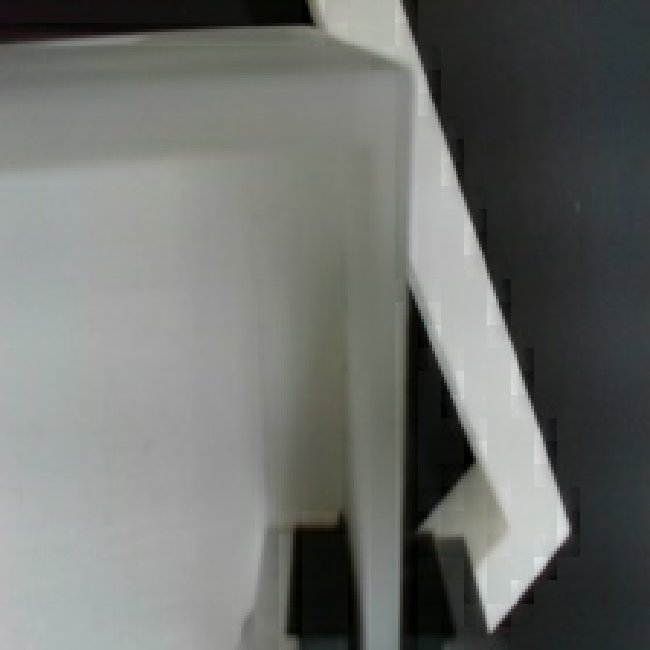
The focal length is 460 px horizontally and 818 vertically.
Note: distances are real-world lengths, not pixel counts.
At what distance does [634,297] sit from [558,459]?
51 mm

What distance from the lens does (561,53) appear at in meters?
0.173

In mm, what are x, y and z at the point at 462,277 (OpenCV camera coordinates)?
(45, -8, 155)

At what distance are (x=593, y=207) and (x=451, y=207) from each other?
0.078 metres

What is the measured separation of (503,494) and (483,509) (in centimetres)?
1.7

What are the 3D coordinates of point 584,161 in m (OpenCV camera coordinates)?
(0.101, -0.035, 0.183)

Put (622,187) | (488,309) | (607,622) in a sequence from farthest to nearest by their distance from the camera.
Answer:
(607,622)
(622,187)
(488,309)

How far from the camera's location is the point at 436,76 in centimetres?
16.8

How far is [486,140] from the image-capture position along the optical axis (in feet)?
0.575

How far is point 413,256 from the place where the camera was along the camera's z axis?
0.488 ft

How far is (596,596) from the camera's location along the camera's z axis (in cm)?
23.0

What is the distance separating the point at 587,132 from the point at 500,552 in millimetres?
99

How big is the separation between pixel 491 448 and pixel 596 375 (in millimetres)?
67

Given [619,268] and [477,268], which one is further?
[619,268]

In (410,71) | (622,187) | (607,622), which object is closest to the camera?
(410,71)

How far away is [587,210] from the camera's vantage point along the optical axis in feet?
0.614

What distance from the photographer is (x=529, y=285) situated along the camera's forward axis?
190 millimetres

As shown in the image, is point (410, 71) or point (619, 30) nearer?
point (410, 71)

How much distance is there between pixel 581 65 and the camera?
0.175m

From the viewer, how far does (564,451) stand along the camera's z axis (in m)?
0.209

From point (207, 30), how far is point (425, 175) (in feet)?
0.252

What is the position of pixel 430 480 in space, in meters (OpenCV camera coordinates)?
(0.044, 0.040, 0.201)

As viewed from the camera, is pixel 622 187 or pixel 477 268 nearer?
pixel 477 268
